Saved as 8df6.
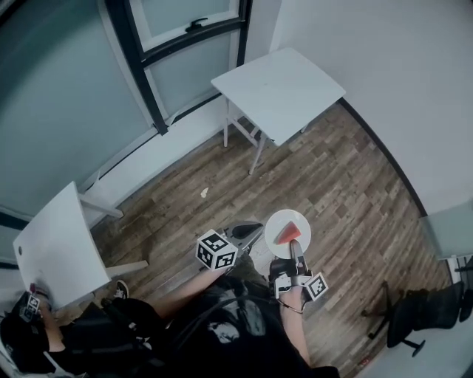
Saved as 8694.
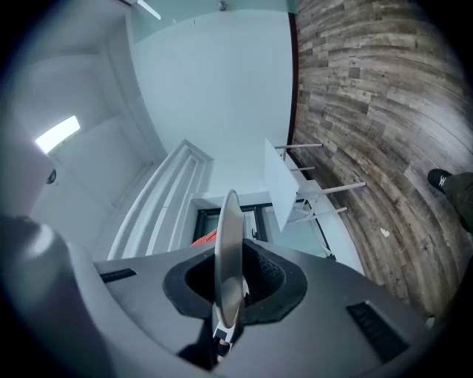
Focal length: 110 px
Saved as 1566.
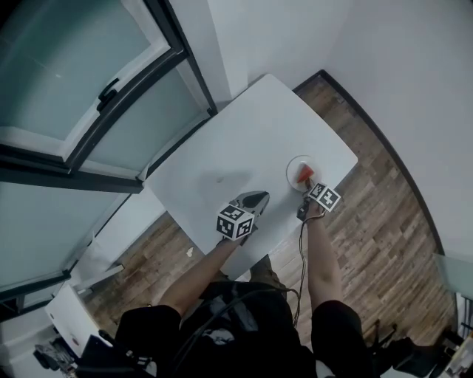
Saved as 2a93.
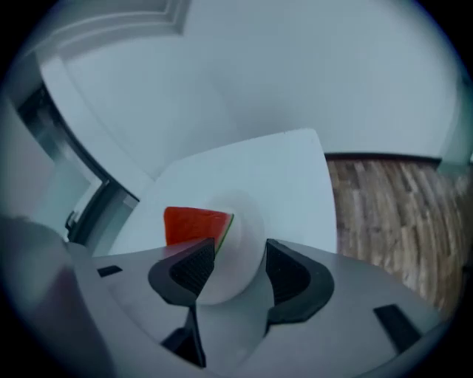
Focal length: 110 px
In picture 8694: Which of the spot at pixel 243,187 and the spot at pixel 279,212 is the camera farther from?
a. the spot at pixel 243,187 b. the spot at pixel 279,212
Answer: a
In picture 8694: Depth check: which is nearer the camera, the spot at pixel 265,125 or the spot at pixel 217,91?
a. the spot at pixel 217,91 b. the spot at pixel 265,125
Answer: a
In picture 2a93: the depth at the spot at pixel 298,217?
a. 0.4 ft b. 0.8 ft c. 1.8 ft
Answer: a
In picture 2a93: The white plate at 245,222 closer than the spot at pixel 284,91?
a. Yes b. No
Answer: a
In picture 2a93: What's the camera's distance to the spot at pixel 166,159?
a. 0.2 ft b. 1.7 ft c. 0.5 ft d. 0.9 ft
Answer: b
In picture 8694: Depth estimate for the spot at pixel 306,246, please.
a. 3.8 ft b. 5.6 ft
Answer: a
